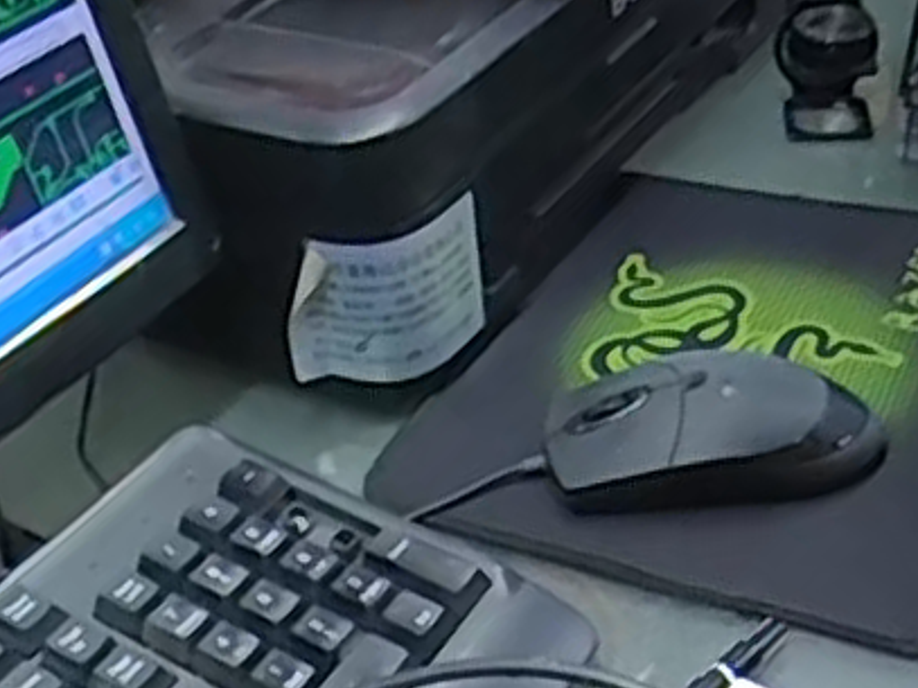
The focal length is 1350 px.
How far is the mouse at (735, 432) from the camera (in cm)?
46.8
